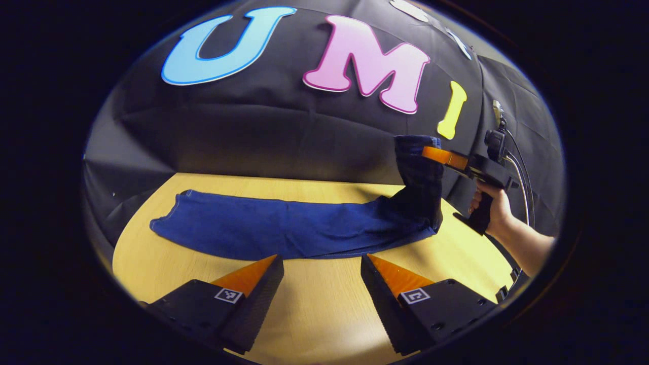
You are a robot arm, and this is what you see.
- the jeans near (284, 230) depth estimate: 13.6 inches
- the table near (324, 304) camera distance: 8.2 inches
- point (239, 241) observed depth: 11.1 inches
- depth separation point (394, 282) to point (386, 198): 17.2 inches
- point (401, 129) distance from lens: 17.8 inches
- lens-to-point (419, 129) distance: 18.1 inches
- front-most of point (234, 263), point (353, 113): point (234, 263)
